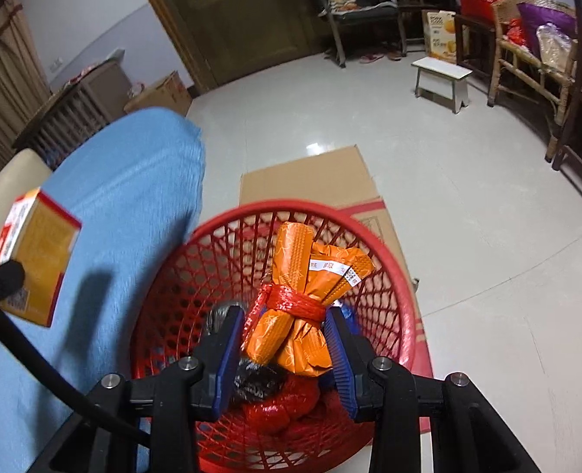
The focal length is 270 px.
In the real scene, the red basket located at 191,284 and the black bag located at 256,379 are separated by 0.127 meters, point to point.
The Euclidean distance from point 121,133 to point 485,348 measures 1.048 meters.
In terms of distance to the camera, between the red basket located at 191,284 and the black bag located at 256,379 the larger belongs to the red basket.
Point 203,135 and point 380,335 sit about 1.860 meters from each other.
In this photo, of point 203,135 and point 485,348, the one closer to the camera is point 485,348.
